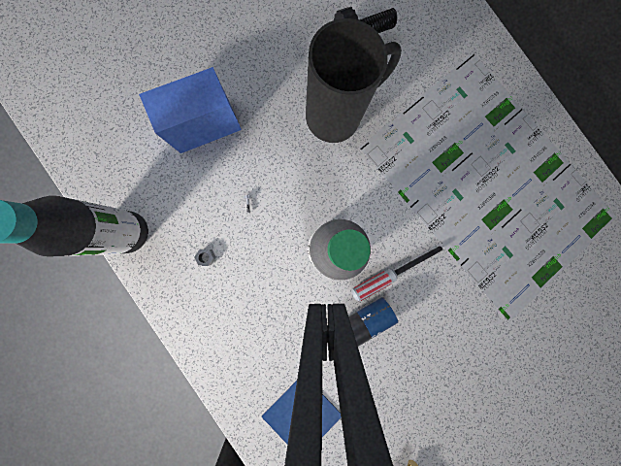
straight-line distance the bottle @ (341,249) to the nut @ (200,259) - 19 cm
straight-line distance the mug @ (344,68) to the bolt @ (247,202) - 19 cm
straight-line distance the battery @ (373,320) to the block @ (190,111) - 30 cm
